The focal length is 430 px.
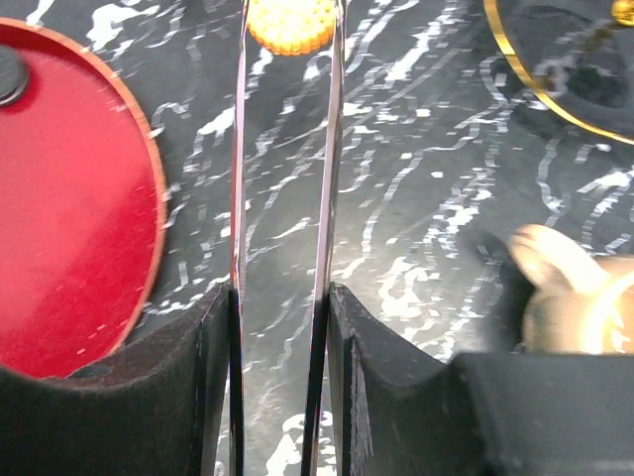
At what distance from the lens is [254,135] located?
1.071 feet

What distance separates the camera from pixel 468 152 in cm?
32.6

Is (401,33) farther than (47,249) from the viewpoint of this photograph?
Yes

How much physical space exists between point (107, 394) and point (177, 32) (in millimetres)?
350

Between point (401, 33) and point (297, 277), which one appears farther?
point (401, 33)

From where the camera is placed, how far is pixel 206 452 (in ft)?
0.33

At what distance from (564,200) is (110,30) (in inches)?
14.72

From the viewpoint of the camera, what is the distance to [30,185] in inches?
12.54

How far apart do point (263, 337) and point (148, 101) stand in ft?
0.66

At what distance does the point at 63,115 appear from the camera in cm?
32.4

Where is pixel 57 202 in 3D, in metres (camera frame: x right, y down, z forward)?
(-0.196, -0.027, 0.317)

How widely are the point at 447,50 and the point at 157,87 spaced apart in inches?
8.93

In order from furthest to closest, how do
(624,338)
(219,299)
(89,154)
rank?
(89,154) → (624,338) → (219,299)

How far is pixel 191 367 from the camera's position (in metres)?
0.09

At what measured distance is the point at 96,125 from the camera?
32.3cm

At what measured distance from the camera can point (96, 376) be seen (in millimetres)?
69

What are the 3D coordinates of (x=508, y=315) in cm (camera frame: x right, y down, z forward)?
(13.8, 5.6, 31.2)
